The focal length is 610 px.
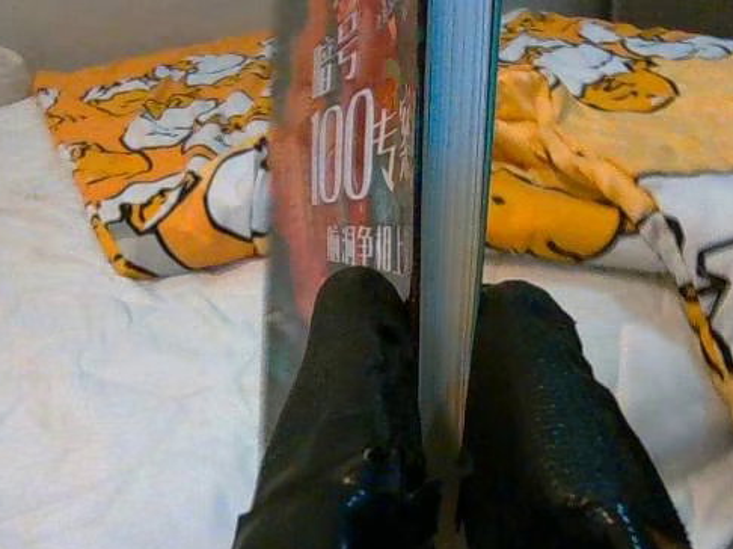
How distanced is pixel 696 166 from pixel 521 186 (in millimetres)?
135

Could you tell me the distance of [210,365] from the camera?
431mm

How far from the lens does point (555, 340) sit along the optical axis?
73 millimetres

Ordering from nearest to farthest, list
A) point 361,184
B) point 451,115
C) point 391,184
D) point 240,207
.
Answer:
point 451,115, point 391,184, point 361,184, point 240,207

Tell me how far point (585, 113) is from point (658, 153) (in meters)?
0.108

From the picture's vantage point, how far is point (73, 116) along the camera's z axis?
0.973m

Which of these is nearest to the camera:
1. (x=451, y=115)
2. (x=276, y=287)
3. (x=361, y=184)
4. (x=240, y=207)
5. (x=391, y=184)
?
(x=451, y=115)

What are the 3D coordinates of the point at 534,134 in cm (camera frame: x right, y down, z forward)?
(15.4, -12.7, 54.9)

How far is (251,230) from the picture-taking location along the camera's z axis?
511mm

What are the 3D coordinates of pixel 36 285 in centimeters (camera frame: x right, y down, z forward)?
(-29.5, 1.0, 55.7)

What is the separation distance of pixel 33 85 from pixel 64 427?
1.003 metres

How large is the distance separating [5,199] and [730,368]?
77.0 cm

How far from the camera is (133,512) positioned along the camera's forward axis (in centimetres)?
34.5

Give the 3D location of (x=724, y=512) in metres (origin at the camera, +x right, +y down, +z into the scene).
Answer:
(0.226, 0.150, 0.384)

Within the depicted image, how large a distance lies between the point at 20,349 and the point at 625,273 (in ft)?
1.508

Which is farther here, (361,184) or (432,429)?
(361,184)

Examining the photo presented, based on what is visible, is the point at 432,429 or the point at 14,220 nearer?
the point at 432,429

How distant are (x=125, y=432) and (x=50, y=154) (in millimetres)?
606

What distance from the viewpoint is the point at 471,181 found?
77 millimetres

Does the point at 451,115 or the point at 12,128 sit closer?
the point at 451,115

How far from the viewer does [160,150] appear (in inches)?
30.89

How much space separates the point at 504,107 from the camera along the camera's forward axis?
58.8 centimetres

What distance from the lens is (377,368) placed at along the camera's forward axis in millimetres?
69
